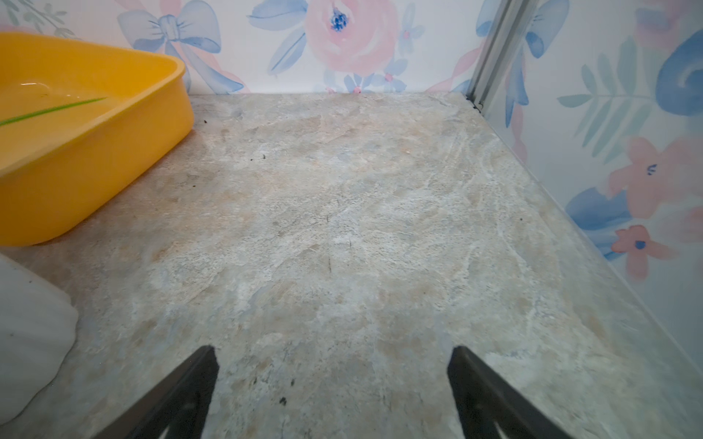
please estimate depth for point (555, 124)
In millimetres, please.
305 mm
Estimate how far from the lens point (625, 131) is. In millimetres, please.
238 mm
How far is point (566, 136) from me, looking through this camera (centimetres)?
29.1 cm
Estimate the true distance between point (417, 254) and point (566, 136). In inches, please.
9.6 in
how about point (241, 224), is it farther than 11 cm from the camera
Yes
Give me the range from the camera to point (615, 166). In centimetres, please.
24.6 cm
